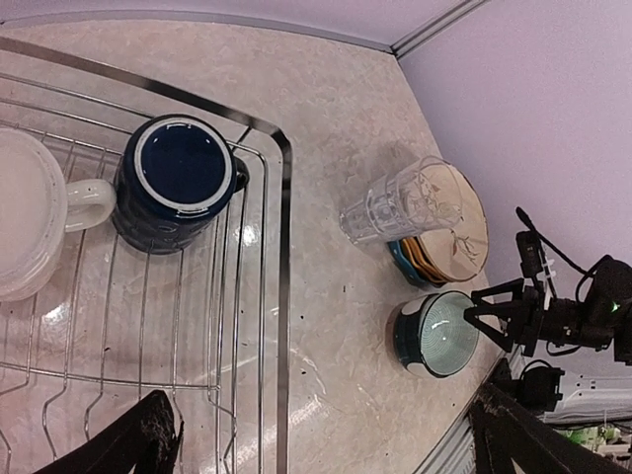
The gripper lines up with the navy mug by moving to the left.
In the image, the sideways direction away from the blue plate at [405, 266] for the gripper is left.
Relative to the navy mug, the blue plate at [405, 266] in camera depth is farther.
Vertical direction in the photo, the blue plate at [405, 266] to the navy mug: up.
